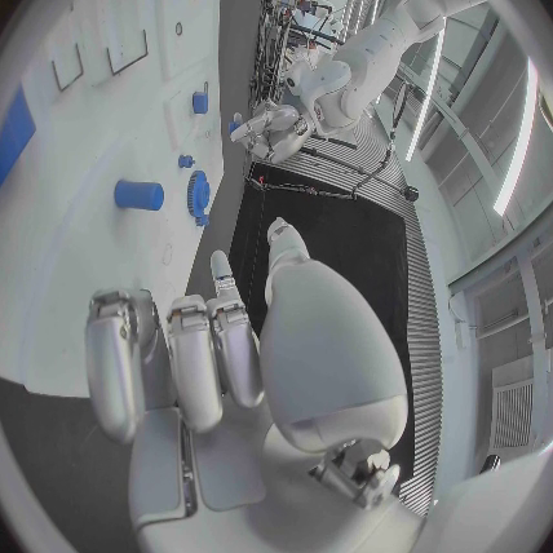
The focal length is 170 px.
[INFO] viewer distance to the blue gear at (199, 193): 24.5 centimetres
[INFO] camera depth of the surface at (144, 166): 12.5 centimetres
[INFO] the surface at (419, 277) camera distance: 122.0 centimetres
[INFO] the surface at (402, 221) distance from viewpoint: 125.9 centimetres
[INFO] less depth (the surface at (428, 331) vs the surface at (191, 237)): the surface at (191, 237)
